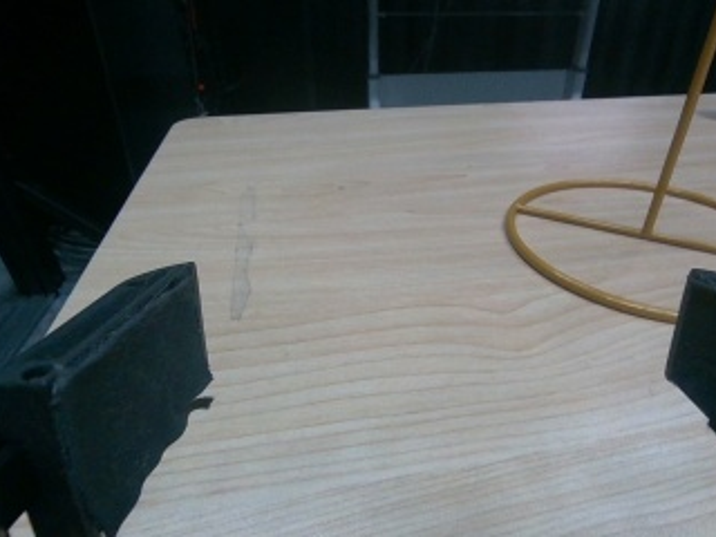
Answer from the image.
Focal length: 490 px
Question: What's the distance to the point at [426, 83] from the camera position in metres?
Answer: approx. 1.71 m

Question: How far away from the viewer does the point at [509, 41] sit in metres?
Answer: approx. 1.80 m

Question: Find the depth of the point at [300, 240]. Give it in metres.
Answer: approx. 0.28 m

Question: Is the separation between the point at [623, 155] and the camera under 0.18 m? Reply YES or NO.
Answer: NO

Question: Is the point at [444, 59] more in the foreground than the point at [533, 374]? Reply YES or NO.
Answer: NO

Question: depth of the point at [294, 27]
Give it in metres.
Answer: approx. 1.51 m

